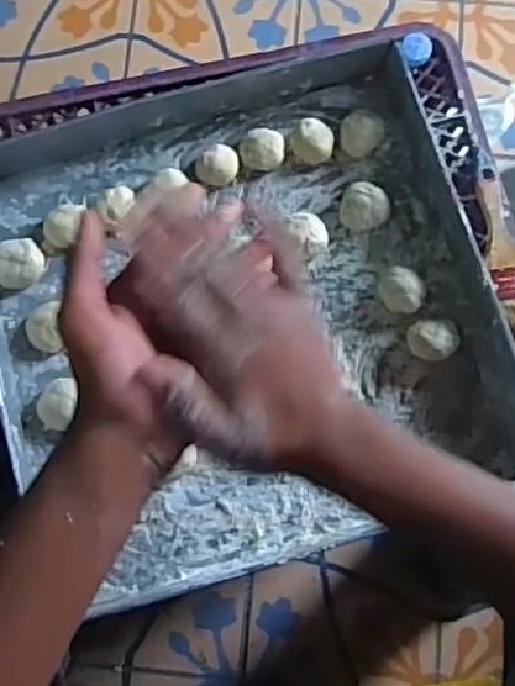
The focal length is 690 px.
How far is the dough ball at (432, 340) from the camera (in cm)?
65.6
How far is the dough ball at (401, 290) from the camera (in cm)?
66.8
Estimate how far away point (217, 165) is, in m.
0.69
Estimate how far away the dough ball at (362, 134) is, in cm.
70.2
